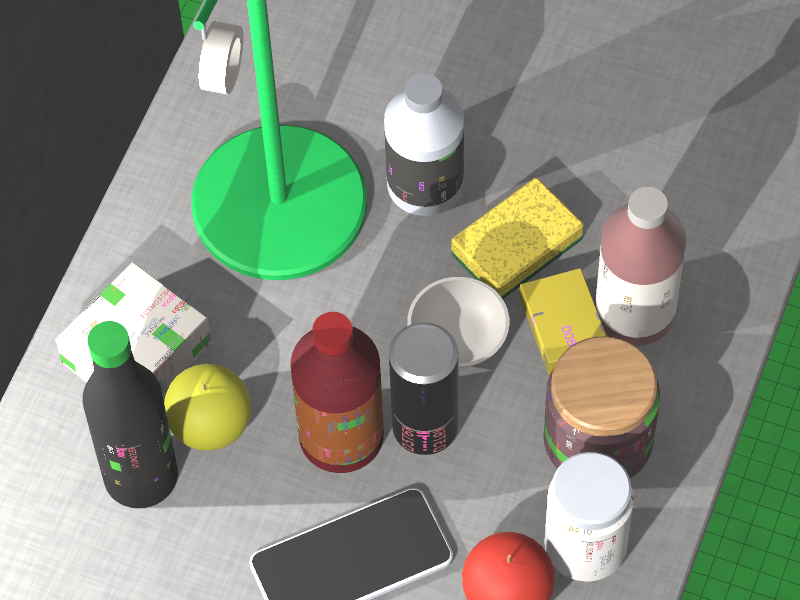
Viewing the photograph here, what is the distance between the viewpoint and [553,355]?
7.212 feet

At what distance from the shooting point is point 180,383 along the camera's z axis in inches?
84.71

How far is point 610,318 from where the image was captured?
7.230ft

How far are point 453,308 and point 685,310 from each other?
19.1 centimetres

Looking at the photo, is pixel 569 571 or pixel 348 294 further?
pixel 348 294

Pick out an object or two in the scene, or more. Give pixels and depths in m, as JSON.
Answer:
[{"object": "box", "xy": [560, 313], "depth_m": 2.216}, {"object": "bowl", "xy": [464, 316], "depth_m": 2.238}]

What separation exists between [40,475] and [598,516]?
1.511 feet

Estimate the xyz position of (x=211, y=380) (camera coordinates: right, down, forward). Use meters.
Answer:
(-0.149, 0.063, 2.147)

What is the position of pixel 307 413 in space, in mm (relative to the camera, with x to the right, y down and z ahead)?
(-71, 88, 2101)

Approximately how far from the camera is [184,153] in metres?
2.323

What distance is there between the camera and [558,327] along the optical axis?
2.210 meters

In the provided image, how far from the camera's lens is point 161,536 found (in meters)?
2.152

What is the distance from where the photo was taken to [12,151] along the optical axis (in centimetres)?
269.6

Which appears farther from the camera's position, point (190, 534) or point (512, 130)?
point (512, 130)

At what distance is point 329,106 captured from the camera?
234.3 centimetres

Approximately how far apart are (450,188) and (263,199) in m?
0.158

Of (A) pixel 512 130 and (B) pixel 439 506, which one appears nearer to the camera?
(B) pixel 439 506

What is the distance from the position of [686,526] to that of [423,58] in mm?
490
